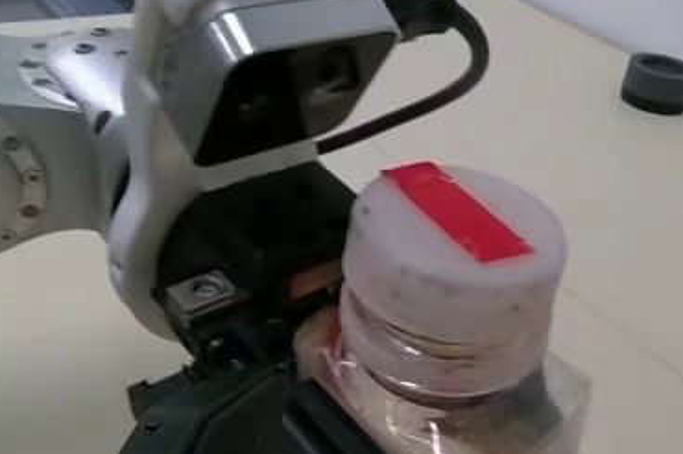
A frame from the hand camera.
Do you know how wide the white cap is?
35 millimeters
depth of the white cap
114 millimeters
